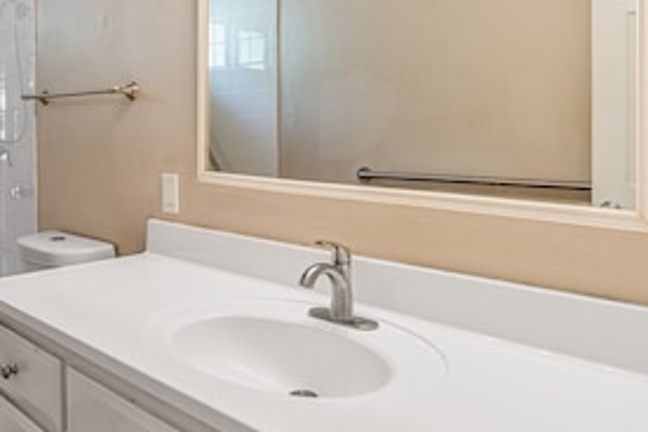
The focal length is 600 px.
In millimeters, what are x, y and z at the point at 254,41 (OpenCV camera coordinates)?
(-174, -424, 1398)

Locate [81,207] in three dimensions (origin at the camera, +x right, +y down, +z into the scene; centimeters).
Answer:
(-80, -3, 185)

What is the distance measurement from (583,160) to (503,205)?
135mm

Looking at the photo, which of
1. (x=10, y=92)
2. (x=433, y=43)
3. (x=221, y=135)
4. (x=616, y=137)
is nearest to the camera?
(x=616, y=137)

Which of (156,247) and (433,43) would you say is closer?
(433,43)

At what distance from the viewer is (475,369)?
92cm

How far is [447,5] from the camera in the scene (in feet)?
3.81

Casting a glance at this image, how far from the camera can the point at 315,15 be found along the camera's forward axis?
4.34ft

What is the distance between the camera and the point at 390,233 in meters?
1.19

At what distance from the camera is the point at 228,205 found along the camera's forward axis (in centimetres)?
145

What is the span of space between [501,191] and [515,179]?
3 cm

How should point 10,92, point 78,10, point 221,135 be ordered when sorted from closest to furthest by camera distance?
1. point 221,135
2. point 78,10
3. point 10,92

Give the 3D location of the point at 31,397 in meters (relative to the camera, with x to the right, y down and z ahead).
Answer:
(-0.55, 0.34, 1.08)

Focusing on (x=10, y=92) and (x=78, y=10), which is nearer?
(x=78, y=10)

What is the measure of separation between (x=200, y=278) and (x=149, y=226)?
333 mm

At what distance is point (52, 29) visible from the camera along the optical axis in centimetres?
188

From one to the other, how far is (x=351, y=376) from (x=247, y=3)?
2.87ft

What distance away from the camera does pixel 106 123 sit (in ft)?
5.68

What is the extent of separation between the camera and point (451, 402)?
805 mm

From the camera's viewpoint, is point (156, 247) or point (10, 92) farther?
point (10, 92)

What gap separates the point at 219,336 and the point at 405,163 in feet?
1.60

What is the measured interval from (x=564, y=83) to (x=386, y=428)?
25.5 inches

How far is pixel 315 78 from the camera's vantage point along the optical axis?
134cm
